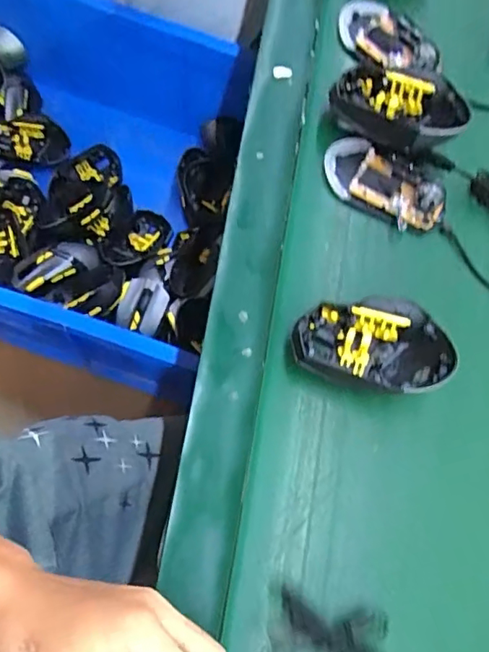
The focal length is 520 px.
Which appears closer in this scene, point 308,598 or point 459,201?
point 308,598

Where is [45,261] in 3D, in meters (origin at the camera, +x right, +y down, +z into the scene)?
(-0.258, -0.077, 0.706)

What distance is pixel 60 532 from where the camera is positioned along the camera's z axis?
0.437 m

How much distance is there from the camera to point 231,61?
2.596 feet

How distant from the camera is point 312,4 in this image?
1.840ft

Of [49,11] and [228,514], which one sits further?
[49,11]

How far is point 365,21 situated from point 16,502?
0.542m

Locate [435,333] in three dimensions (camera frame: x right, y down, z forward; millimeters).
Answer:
(145, 8, 400)

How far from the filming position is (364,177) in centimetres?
48.3

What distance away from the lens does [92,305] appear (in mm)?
661

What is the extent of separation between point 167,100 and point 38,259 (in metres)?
0.332

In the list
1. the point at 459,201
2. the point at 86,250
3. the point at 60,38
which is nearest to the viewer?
the point at 459,201

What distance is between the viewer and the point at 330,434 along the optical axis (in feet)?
1.325

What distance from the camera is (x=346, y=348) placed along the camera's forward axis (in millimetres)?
413

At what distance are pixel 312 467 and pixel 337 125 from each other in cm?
30.8

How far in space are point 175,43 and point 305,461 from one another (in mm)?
636

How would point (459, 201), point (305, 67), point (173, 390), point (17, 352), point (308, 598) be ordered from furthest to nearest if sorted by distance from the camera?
1. point (17, 352)
2. point (173, 390)
3. point (305, 67)
4. point (459, 201)
5. point (308, 598)

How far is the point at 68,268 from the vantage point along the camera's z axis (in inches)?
27.94

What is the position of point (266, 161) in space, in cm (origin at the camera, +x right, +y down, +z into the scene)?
(1.9, -14.0, 49.3)

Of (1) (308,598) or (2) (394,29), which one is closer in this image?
(1) (308,598)

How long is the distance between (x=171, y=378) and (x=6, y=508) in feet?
0.833

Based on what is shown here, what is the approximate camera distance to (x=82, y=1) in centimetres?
78.1

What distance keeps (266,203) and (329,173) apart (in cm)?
6.5
